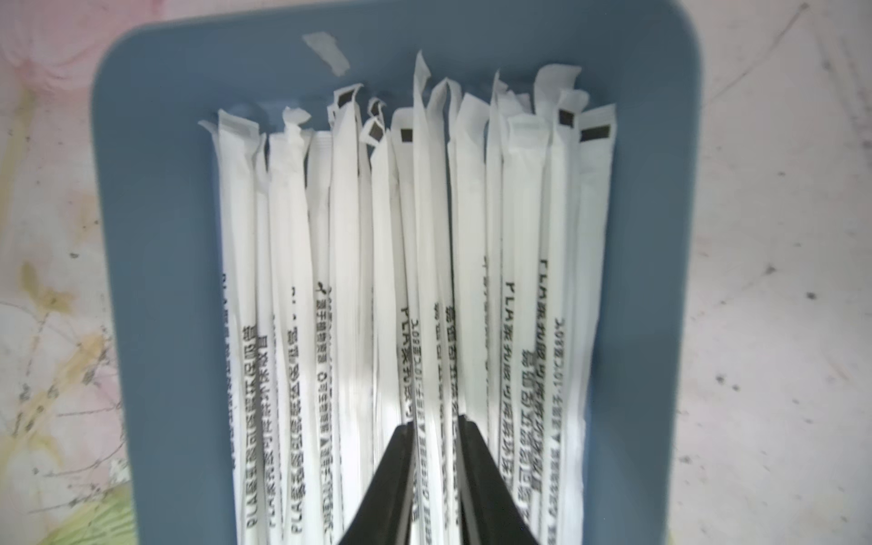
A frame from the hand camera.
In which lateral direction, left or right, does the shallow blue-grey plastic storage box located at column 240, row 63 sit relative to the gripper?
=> Left.
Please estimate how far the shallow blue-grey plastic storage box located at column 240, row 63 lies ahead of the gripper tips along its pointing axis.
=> 75mm.
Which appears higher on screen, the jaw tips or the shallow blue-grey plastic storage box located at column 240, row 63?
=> The shallow blue-grey plastic storage box located at column 240, row 63.
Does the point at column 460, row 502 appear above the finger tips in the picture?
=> No.
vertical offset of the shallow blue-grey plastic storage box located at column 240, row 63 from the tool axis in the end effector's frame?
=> Up: 101mm.
